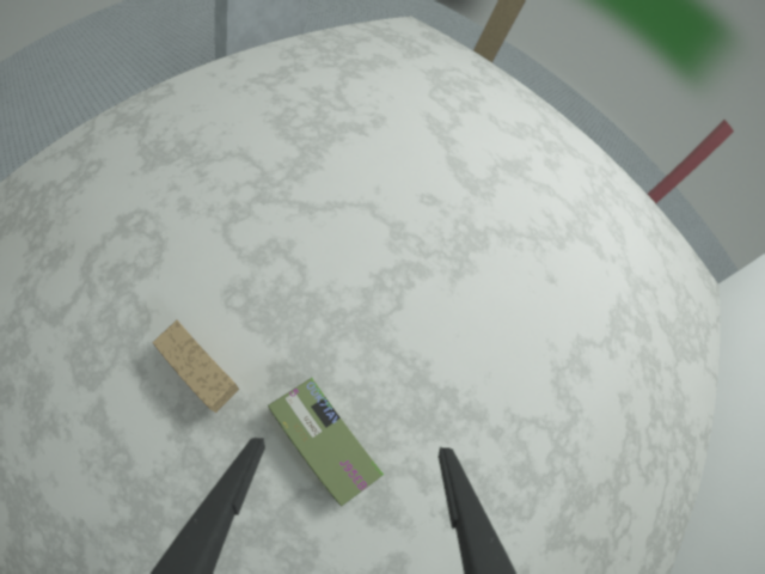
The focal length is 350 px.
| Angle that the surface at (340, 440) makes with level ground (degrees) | 0 |
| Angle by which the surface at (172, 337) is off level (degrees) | 0 |
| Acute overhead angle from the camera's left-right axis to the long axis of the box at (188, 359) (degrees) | 38 |
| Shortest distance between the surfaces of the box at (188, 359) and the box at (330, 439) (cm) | 2.9 |
